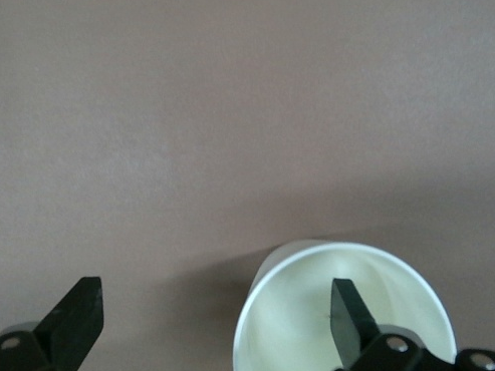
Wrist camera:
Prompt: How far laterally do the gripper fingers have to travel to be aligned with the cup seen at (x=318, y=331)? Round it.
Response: 0.05 m to the right

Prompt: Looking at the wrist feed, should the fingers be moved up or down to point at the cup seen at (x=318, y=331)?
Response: down

